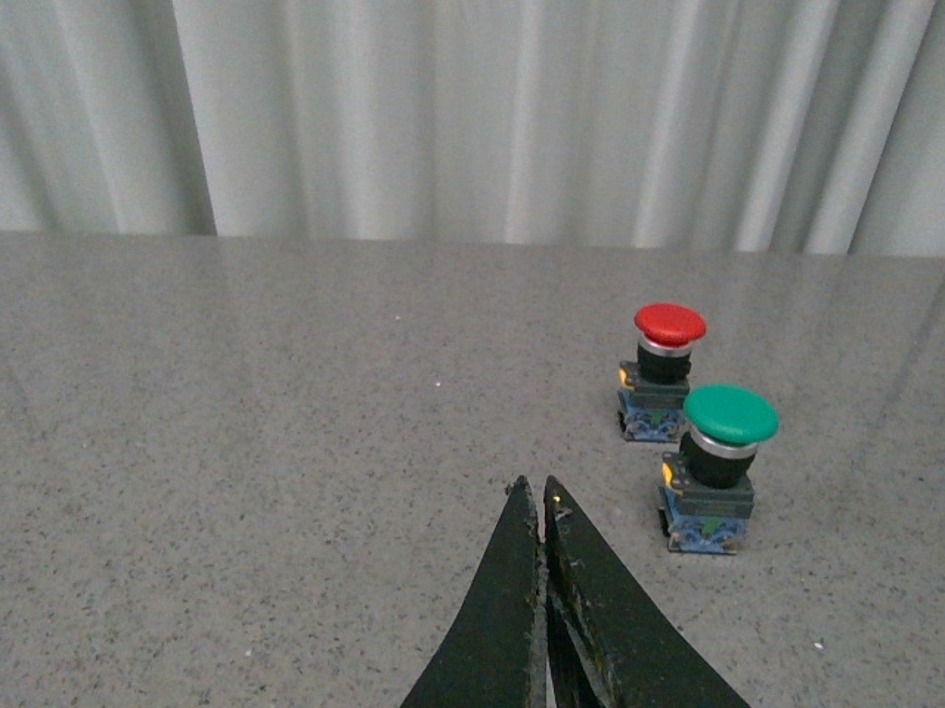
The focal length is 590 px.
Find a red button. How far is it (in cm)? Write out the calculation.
Pixel: (671, 325)
Edge pixels: (637, 324), (705, 324)
Span in pixels = 705 - 637 = 68 px
Physical span ~ 3.5 cm
Depth = focal length * physical span / span in pixels = 590 * 3.5 / 68 = 30.4 cm
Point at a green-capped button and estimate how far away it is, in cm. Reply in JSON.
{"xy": [730, 413], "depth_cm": 23.4}
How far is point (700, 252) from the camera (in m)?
0.620
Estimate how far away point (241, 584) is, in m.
0.249
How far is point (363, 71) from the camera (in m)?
0.556
